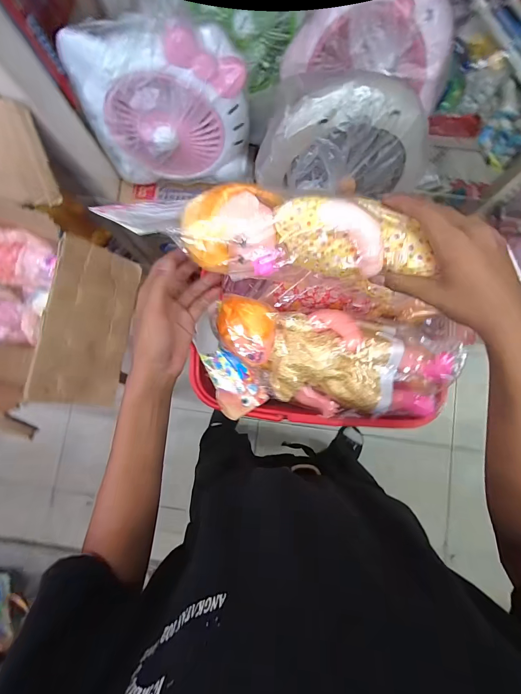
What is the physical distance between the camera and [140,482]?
0.342 meters

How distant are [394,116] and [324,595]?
555mm

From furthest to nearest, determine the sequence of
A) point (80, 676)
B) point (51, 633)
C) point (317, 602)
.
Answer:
point (317, 602), point (51, 633), point (80, 676)

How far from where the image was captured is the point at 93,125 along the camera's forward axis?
1.708ft

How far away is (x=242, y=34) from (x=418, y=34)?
0.930 ft

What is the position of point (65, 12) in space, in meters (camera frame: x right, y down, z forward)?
(-0.328, -0.565, 0.551)

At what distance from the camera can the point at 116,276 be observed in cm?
58.5

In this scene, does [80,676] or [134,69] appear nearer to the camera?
[80,676]

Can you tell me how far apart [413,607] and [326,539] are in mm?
84

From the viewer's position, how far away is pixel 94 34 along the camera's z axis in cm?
43.0

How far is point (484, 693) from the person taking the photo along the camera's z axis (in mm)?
233

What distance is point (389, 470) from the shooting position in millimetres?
1297

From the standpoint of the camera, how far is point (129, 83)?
1.496ft

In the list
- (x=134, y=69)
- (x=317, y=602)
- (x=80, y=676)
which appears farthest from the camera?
(x=134, y=69)

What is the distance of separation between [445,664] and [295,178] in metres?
0.564

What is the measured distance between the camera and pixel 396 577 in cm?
29.2

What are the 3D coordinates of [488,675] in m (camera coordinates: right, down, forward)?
(0.165, 0.238, 0.236)

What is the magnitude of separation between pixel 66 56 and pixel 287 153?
325 mm

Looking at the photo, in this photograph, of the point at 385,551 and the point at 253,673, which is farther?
the point at 385,551

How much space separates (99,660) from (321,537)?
19.7cm

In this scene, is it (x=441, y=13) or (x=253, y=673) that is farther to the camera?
(x=441, y=13)

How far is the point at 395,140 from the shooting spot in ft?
1.469

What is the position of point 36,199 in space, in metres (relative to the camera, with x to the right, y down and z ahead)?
(-0.346, -0.229, 0.504)
